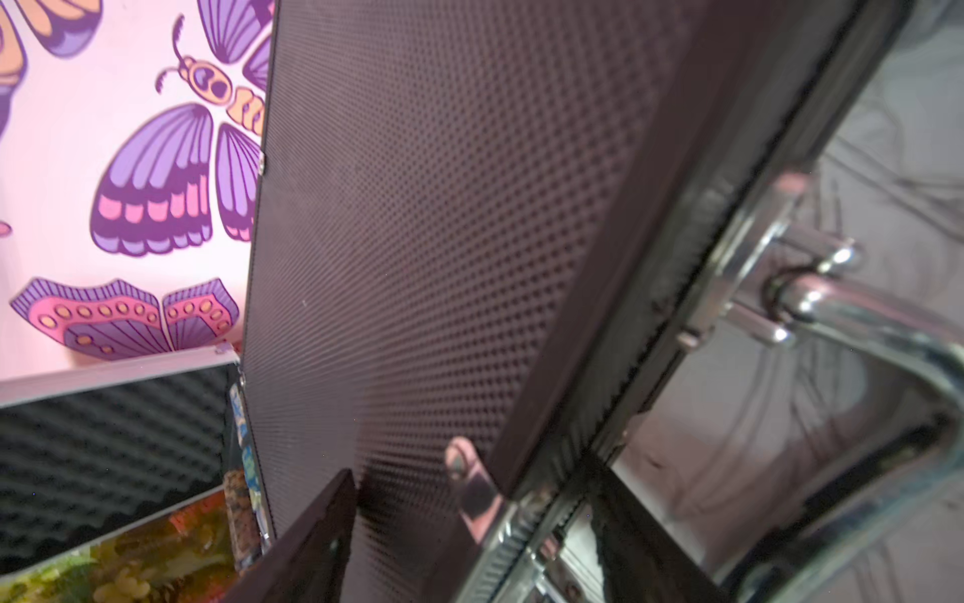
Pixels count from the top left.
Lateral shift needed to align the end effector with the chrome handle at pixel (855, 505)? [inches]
right 3.0

